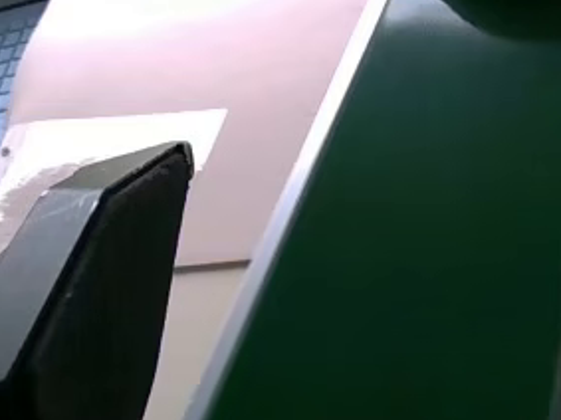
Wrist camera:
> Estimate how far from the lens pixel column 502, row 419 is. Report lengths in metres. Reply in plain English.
From where the picture was taken, pixel column 502, row 419 is about 0.128 metres away.
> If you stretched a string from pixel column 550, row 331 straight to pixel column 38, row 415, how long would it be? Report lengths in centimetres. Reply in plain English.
The distance of pixel column 550, row 331 from pixel column 38, row 415 is about 9.4 centimetres.
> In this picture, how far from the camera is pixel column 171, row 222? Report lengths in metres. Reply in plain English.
The distance from the camera to pixel column 171, row 222 is 0.101 metres.
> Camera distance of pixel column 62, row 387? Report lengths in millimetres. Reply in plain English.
From the lens, pixel column 62, row 387 is about 70 millimetres away.
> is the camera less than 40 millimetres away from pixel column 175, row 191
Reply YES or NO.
NO
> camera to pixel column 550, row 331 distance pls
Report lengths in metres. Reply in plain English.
The range from the camera to pixel column 550, row 331 is 0.133 metres.
